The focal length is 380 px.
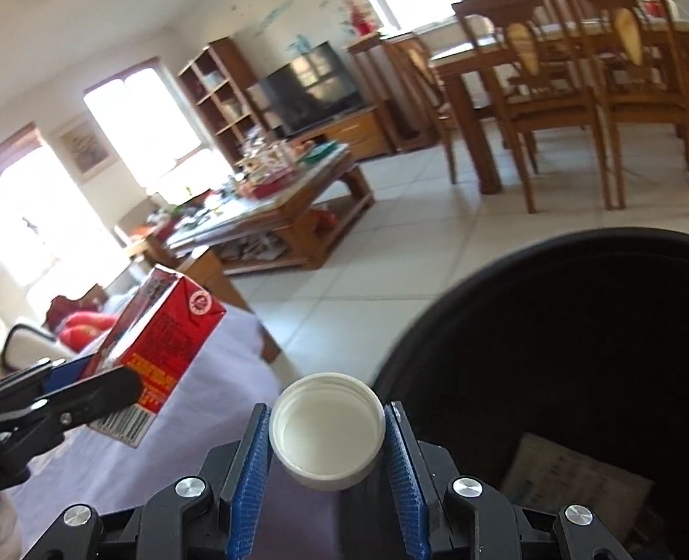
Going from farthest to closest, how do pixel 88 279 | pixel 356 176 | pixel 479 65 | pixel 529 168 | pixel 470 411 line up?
pixel 88 279 → pixel 356 176 → pixel 529 168 → pixel 479 65 → pixel 470 411

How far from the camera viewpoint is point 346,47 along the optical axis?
282.8cm

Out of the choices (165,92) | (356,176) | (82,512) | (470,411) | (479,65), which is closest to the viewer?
(82,512)

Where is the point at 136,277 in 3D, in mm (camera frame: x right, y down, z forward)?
(-1885, -64, 3103)

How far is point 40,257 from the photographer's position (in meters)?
2.721

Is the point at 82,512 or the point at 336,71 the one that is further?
the point at 336,71

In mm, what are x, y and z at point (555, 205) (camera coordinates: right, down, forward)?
(986, -373, 1570)

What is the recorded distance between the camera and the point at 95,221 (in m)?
3.176

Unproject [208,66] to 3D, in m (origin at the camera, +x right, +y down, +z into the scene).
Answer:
(-1.511, -2.538, 3.730)

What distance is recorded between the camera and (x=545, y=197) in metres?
1.661

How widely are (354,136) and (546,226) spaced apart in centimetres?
233.8

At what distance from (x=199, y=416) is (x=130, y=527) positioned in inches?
9.39

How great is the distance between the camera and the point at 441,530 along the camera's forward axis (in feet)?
0.208

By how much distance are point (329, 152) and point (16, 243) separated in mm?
2939

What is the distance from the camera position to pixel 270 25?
339.5 cm

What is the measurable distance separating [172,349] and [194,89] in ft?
15.807

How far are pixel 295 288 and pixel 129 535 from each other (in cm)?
202.6

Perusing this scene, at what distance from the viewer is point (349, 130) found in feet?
11.045

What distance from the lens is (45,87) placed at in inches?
105.83

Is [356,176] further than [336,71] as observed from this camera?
No

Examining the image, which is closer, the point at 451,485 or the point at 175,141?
the point at 451,485

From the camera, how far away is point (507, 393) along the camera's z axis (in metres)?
0.280
